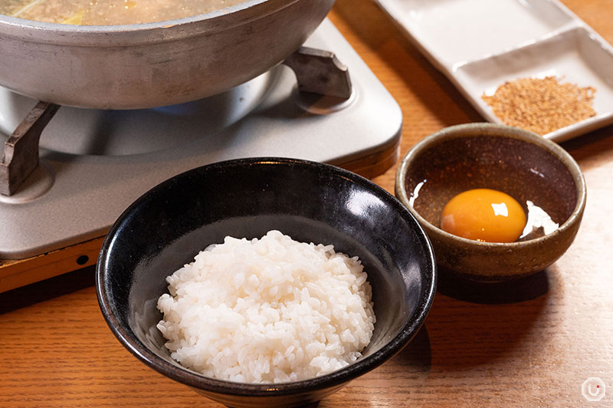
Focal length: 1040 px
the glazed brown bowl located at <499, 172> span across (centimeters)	9.7
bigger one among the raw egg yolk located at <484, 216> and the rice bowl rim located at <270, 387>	rice bowl rim
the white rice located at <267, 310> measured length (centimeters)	9.1
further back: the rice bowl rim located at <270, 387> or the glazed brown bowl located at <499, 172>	glazed brown bowl
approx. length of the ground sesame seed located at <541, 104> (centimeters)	6.4
